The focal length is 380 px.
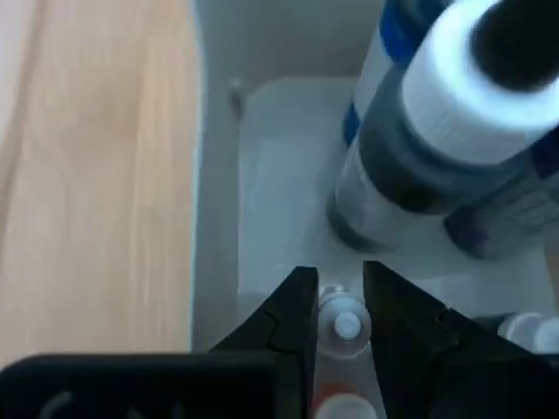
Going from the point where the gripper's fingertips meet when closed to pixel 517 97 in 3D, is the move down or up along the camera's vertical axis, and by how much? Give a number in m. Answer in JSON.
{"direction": "up", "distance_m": 0.037}

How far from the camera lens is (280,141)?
16.1 cm

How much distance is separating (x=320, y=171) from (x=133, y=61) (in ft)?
0.331

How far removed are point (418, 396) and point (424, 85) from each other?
0.054 m

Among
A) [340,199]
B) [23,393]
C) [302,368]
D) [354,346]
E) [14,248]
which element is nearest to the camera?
[23,393]

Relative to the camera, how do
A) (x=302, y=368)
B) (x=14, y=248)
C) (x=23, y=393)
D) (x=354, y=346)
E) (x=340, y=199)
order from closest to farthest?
(x=23, y=393) → (x=302, y=368) → (x=354, y=346) → (x=340, y=199) → (x=14, y=248)

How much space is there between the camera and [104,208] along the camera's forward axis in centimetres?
15.4

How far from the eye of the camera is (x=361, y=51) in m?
0.154

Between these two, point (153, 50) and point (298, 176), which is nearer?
point (298, 176)

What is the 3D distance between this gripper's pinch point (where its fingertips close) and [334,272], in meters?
0.036

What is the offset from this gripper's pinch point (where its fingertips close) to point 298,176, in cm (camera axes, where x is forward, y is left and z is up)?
(4.8, 0.9, 3.3)

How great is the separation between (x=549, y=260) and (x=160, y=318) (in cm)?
15.3

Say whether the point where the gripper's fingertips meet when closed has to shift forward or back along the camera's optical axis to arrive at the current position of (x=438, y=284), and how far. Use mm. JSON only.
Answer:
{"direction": "forward", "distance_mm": 34}

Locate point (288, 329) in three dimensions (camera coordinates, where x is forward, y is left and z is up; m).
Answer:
(0.066, -0.002, -0.021)

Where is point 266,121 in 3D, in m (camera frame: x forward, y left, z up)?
(0.164, 0.006, 0.038)

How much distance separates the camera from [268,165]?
0.158 metres

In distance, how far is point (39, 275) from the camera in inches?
5.76

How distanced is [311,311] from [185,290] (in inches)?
3.21

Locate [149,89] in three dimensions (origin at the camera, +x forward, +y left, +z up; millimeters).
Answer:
(171, 58, 54)

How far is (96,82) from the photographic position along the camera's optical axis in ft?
0.566

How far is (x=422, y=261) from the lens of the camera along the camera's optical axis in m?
0.145

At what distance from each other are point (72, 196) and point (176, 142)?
0.046 metres

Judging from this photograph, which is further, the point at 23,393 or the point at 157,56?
the point at 157,56

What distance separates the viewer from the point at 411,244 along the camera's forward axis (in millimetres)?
146

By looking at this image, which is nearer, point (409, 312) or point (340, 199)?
point (409, 312)

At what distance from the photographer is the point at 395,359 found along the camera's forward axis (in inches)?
2.97

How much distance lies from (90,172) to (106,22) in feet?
0.254
